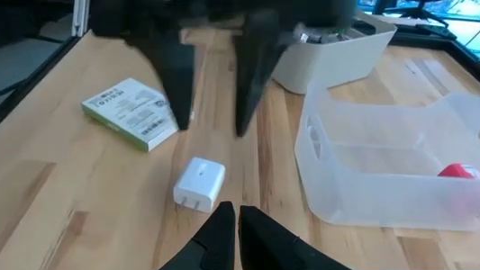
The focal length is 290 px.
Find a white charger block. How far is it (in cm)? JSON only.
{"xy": [199, 184], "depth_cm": 27.8}
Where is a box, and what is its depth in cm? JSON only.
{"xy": [333, 63], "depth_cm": 42.6}
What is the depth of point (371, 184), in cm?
24.0
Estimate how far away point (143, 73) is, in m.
0.461
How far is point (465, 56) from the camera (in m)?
0.572
